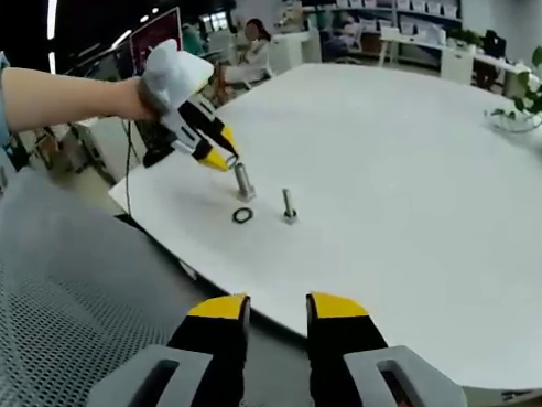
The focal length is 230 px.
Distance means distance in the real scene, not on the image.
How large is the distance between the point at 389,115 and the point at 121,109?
2.082ft

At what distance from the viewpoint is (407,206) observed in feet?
1.10

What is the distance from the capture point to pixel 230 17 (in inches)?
163.65

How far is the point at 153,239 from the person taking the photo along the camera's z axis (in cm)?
40.4

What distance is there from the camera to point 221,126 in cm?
35.0

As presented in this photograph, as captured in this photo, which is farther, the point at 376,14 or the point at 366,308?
the point at 376,14

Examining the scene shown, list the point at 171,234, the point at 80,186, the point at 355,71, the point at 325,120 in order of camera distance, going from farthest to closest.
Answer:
the point at 80,186, the point at 355,71, the point at 325,120, the point at 171,234

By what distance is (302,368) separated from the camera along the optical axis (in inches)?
7.94

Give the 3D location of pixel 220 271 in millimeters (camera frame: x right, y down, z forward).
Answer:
(-71, 98, 317)

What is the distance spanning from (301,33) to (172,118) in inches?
171.87

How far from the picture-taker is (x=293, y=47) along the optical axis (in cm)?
335.6

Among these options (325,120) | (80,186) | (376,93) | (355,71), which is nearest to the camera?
(325,120)

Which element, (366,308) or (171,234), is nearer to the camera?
(366,308)

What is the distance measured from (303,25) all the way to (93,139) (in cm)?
458.0

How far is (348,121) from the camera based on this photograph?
56.5 cm

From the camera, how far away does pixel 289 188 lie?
1.377 ft

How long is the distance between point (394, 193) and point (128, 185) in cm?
62.8

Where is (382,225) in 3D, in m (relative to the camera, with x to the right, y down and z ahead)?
(0.168, 0.034, 0.322)

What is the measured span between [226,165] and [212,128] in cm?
6.3

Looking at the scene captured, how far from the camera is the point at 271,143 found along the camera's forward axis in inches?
21.49

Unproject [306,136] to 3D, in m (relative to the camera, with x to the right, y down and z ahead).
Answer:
(0.087, -0.162, 0.545)

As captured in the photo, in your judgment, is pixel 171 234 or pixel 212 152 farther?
pixel 171 234

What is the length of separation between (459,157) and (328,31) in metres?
4.61
